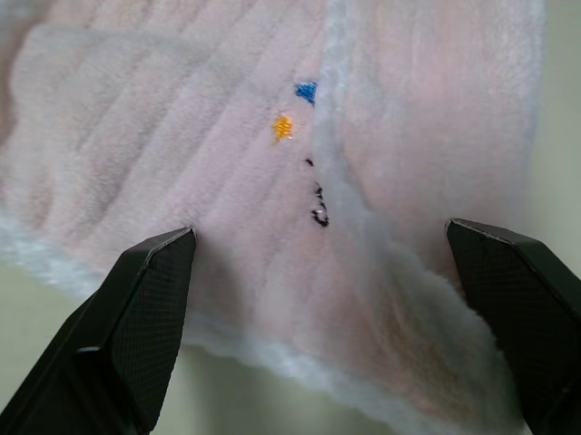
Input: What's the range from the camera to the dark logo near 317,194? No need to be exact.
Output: About 10 centimetres
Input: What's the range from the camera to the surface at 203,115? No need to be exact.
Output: About 11 centimetres
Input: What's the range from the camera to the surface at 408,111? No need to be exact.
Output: About 11 centimetres
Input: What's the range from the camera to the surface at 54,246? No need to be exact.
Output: About 9 centimetres
